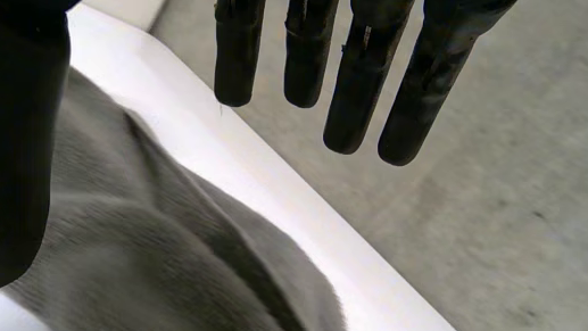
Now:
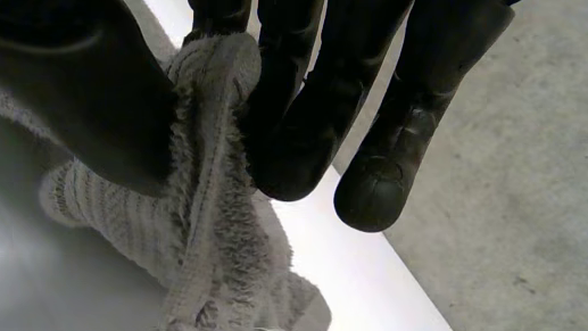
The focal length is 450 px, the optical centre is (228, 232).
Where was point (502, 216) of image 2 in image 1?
out of view
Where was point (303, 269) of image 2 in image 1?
out of view
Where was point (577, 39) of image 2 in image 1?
out of view
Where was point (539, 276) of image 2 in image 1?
out of view
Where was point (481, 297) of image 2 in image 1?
out of view
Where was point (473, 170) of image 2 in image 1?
out of view
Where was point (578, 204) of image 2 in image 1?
out of view
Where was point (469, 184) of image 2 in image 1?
out of view
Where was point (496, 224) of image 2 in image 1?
out of view
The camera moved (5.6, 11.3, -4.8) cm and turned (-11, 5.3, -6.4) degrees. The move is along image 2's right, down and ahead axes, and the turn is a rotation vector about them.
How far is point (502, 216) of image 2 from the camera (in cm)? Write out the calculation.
Match in image 1: out of view, so can't triangulate
Depth by eye ≈ 56.5 cm
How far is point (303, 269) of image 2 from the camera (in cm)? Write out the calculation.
Match in image 1: out of view, so can't triangulate
Depth by eye ≈ 42.1 cm
